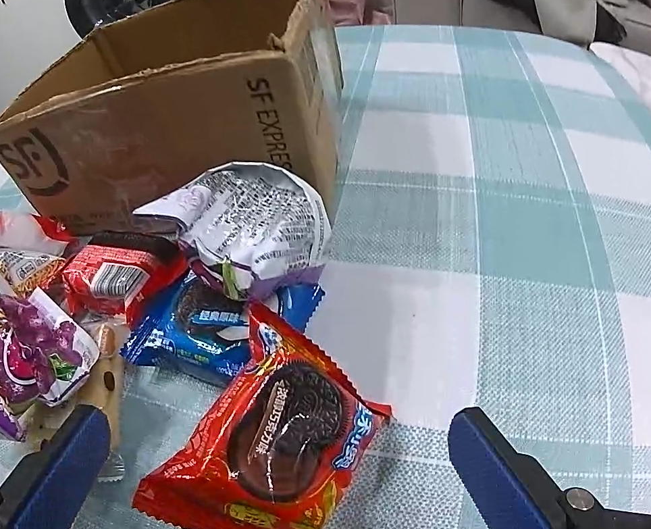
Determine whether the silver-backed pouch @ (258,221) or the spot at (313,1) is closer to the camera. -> silver-backed pouch @ (258,221)
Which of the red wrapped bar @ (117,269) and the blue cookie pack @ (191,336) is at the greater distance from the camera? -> red wrapped bar
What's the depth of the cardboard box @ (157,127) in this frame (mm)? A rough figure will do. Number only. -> 185
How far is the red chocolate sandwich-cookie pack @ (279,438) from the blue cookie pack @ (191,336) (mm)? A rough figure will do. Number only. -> 67
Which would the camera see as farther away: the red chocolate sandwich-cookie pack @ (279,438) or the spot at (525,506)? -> red chocolate sandwich-cookie pack @ (279,438)
